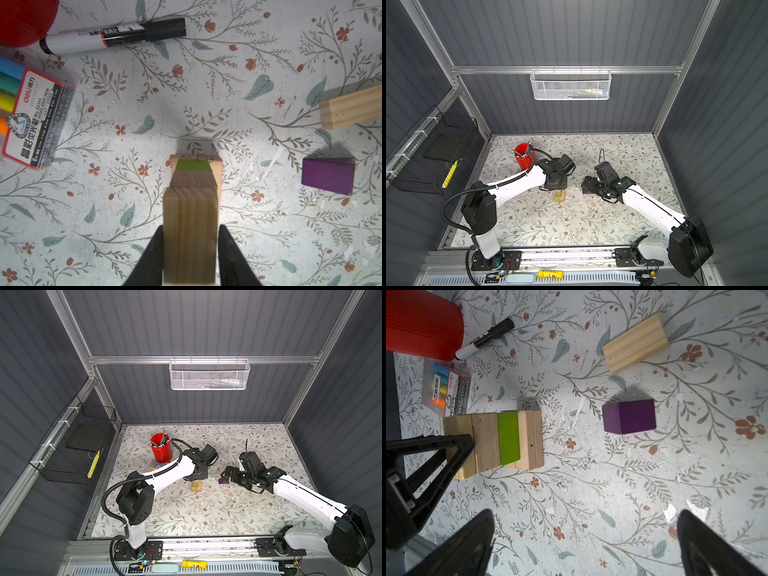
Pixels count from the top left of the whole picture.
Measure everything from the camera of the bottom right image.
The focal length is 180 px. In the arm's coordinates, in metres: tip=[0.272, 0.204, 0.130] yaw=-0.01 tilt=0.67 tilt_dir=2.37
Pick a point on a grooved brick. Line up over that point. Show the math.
Grooved brick: pixel (636, 342)
Where the gripper would land: (639, 462)
Error right in the image ≈ 0.002 m
Error up in the image ≈ 0.114 m
Image right, in the arm's axes = (cos(yaw), sin(yaw)) = (cos(-0.01), sin(-0.01)) = (1.000, -0.010)
Image up, in the arm's axes = (-sin(yaw), cos(yaw)) = (0.010, 1.000)
Move = error right × image right + error up × image up = 0.002 × (1.000, -0.010) + 0.114 × (0.010, 1.000) = (0.003, 0.114) m
New position = tip + move = (0.272, 0.204) + (0.003, 0.114) = (0.275, 0.318) m
Distance to move = √(0.003² + 0.114²) = 0.114 m
Lined up before moving (within 0.02 m)? 0.114 ≥ 0.02, so no
